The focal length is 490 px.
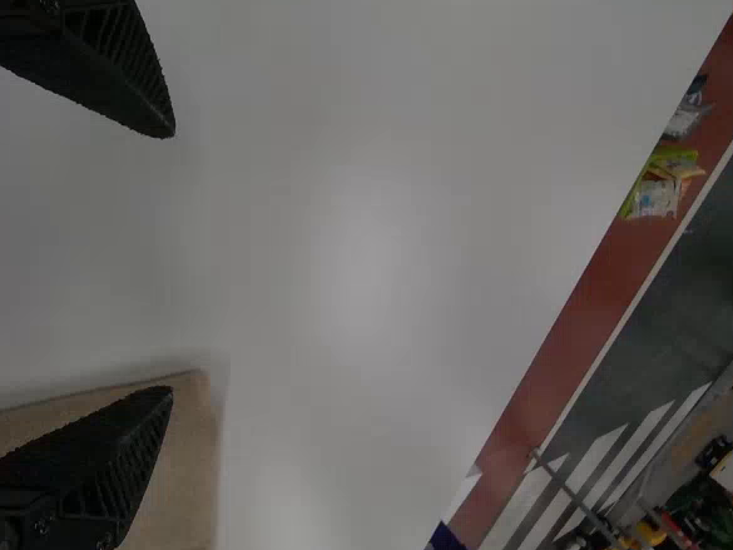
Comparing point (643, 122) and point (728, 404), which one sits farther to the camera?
point (728, 404)

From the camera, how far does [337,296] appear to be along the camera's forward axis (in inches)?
15.21

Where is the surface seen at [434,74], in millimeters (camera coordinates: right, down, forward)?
(44, -130, 313)

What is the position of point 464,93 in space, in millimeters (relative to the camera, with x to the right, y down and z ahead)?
(67, -125, 334)

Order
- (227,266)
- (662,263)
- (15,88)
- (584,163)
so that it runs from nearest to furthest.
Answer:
1. (15,88)
2. (227,266)
3. (584,163)
4. (662,263)

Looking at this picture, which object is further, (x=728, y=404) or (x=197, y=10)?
(x=728, y=404)

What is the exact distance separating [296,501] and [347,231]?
0.34m

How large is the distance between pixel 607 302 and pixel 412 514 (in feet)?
8.05

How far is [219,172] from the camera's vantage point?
0.910 feet

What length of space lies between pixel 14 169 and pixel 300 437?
33.4cm

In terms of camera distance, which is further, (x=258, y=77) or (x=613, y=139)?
(x=613, y=139)

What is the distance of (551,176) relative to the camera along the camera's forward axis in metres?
0.44

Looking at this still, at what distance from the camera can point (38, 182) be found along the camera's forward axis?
0.23 meters

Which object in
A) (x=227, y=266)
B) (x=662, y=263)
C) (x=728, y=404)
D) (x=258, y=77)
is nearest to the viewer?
(x=258, y=77)

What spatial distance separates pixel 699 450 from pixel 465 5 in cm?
933.8

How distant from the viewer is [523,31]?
329 mm

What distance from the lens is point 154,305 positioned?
1.000ft

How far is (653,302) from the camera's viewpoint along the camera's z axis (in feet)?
10.52

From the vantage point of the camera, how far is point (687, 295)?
135.95 inches

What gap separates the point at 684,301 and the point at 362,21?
13.136 ft

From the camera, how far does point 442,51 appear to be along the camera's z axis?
0.31m

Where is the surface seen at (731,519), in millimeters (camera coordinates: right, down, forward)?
(6365, 4269, 8595)

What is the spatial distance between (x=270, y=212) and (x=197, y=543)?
0.30 metres
